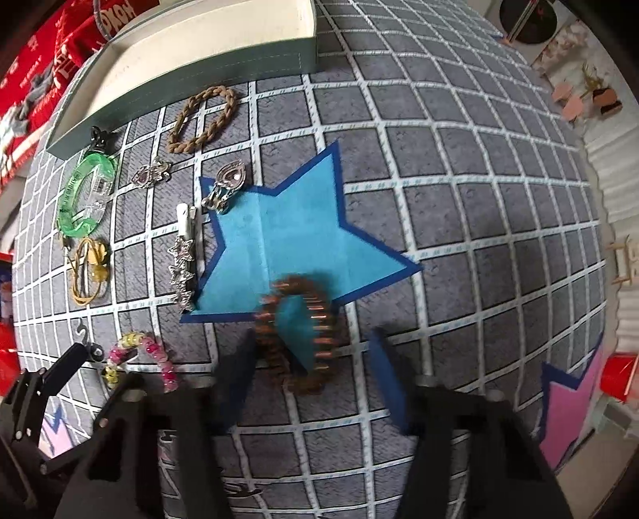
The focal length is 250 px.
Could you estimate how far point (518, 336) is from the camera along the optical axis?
0.101m

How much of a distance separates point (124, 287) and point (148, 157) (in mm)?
83

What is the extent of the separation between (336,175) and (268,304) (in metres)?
0.068

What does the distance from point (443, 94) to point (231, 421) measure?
209mm

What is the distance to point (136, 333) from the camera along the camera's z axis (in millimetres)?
111

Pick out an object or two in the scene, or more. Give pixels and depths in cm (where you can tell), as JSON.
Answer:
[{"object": "brown bead bracelet", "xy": [295, 335]}, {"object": "blue felt star", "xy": [295, 239], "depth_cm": 11.1}]

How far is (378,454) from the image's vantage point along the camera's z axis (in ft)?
0.331

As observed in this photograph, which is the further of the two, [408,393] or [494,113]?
[494,113]

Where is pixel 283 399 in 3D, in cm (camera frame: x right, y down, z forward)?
(-1.4, 6.1, 10.6)

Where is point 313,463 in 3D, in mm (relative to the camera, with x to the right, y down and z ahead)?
(0, 102, 102)

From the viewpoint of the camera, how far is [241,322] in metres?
0.110

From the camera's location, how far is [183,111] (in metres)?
0.119

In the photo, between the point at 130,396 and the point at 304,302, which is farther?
the point at 304,302

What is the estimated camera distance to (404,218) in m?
0.109

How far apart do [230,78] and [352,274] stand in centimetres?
14.5

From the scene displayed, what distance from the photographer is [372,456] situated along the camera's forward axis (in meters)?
0.101

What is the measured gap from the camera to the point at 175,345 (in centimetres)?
11.0
